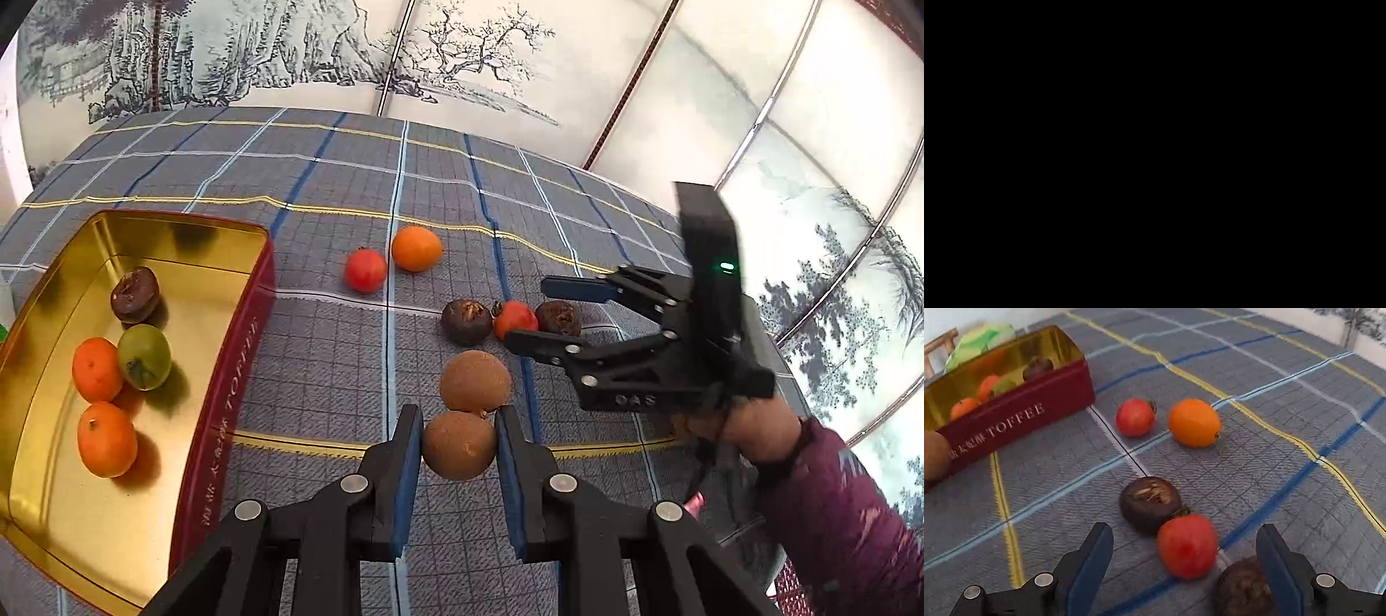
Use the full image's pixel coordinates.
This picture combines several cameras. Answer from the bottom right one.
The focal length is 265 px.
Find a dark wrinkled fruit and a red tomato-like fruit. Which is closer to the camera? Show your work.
Dark wrinkled fruit: pixel (1151, 504), depth ≈ 15.3 cm
Red tomato-like fruit: pixel (1134, 418), depth ≈ 20.2 cm
Comparison: 15.3 < 20.2
Answer: dark wrinkled fruit
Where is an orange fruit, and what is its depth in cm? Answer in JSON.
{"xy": [1193, 422], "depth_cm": 19.1}
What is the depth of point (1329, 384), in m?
0.29
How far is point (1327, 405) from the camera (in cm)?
25.4
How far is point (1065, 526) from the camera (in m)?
0.16
